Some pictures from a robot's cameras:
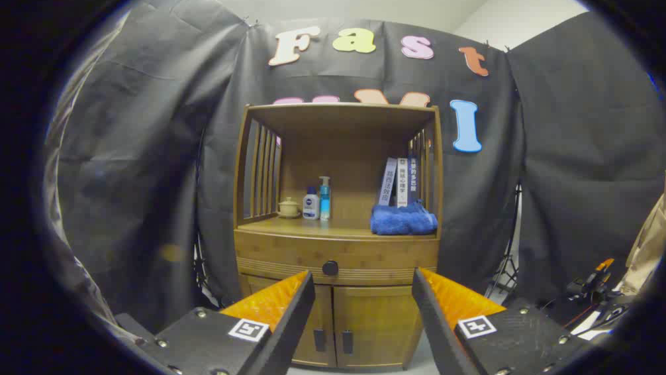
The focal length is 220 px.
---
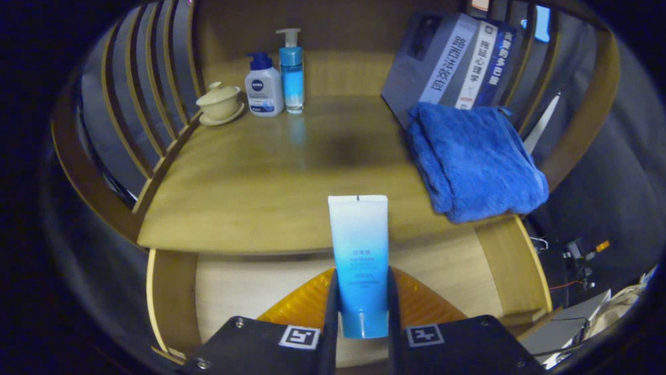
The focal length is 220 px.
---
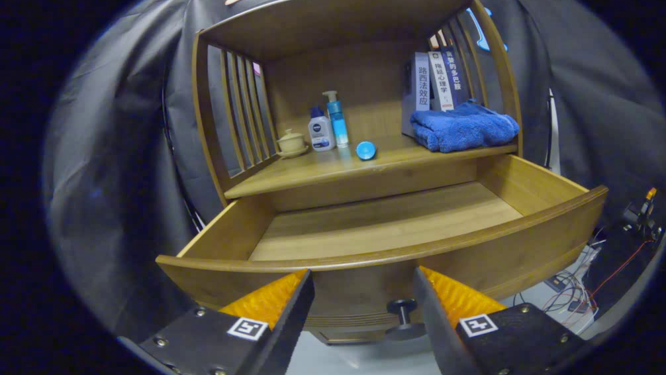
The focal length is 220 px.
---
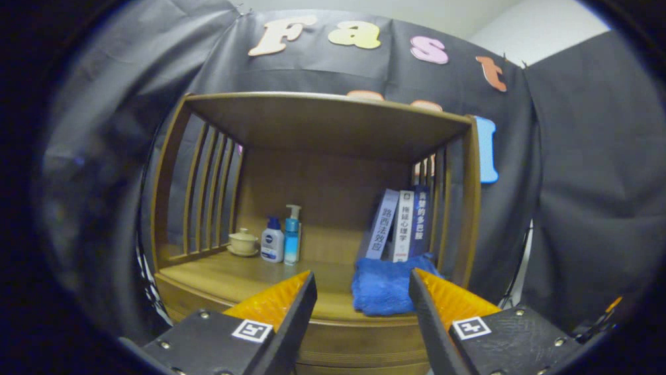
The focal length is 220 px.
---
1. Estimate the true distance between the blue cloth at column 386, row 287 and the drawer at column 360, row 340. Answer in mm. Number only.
106
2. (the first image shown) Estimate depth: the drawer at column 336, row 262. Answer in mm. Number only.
498
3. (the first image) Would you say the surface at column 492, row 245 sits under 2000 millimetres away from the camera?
Yes
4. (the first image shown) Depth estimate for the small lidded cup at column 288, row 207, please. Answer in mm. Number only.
808
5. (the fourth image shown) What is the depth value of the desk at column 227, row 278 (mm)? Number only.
378
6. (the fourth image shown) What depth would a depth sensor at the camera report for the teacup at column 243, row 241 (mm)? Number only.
543
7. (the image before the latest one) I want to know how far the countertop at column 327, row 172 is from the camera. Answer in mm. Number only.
336
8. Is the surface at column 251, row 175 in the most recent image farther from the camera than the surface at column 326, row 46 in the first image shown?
No
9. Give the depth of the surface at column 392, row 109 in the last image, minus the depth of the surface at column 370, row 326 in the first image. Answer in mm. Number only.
-162
